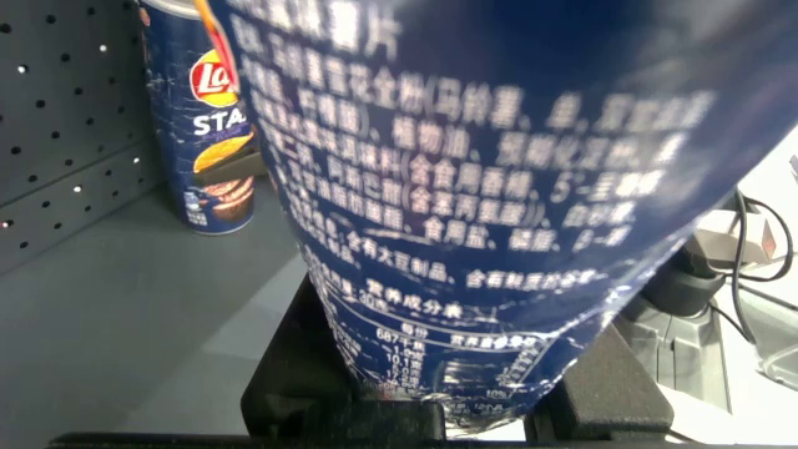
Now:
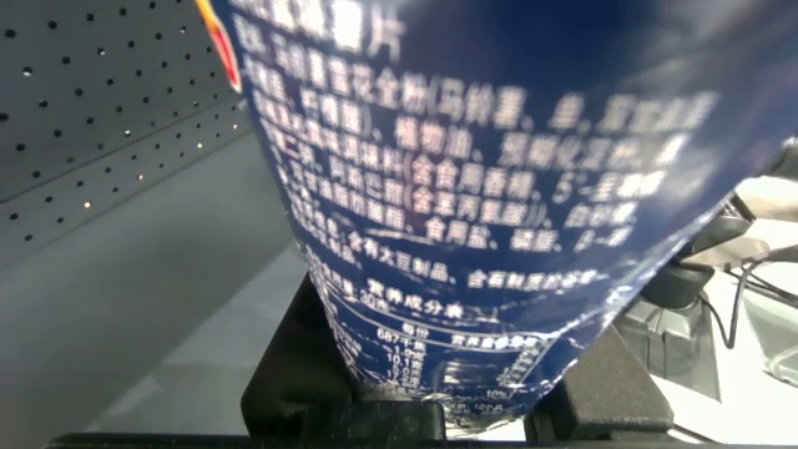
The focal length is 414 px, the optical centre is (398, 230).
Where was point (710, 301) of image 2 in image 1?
[719, 306]
